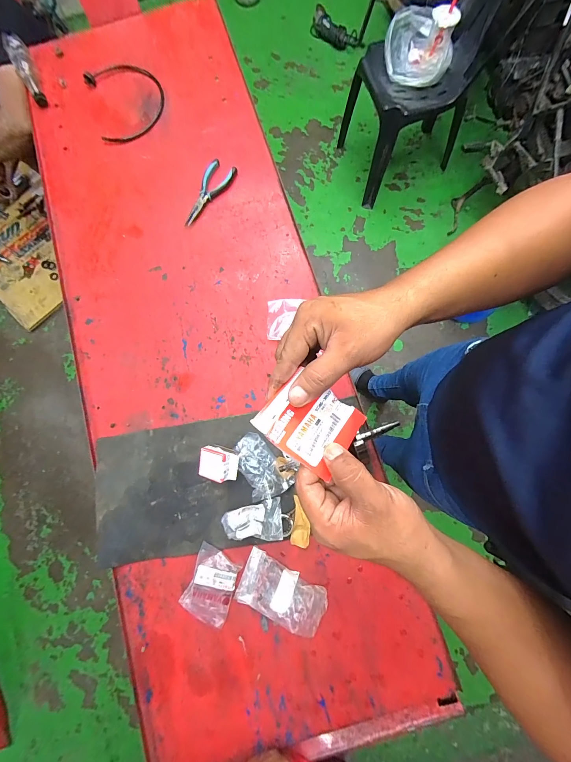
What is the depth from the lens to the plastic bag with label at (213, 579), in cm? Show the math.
Opposite edges: (224, 553), (197, 619)
True span parallel to the image plane ≈ 13.9 cm
Span in pixels = √((224 − 197)² + (619 − 553)²) = 71 px
Focal length ≈ 300 px
Depth = focal length × true span / span in pixels = 300 × 13.9 / 71 = 58.7 cm
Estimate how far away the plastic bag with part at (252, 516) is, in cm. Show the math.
Opposite edges: (221, 519), (282, 519)
True span parallel to the image plane ≈ 12.3 cm
Span in pixels = 282 − 221 = 61 px
Depth = focal length × true span / span in pixels = 300 × 12.3 / 61 = 60.5 cm
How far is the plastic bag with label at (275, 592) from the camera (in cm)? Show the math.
Opposite edges: (242, 572), (322, 618)
True span parallel to the image plane ≈ 17.9 cm
Span in pixels = √((322 − 242)² + (618 − 572)²) = 92 px
Depth = focal length × true span / span in pixels = 300 × 17.9 / 92 = 58.4 cm
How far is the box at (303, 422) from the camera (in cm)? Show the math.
Opposite edges: (275, 394), (347, 449)
True span parallel to the image plane ≈ 8.3 cm
Span in pixels = √((347 − 275)² + (449 − 394)²) = 91 px
Depth = focal length × true span / span in pixels = 300 × 8.3 / 91 = 27.4 cm
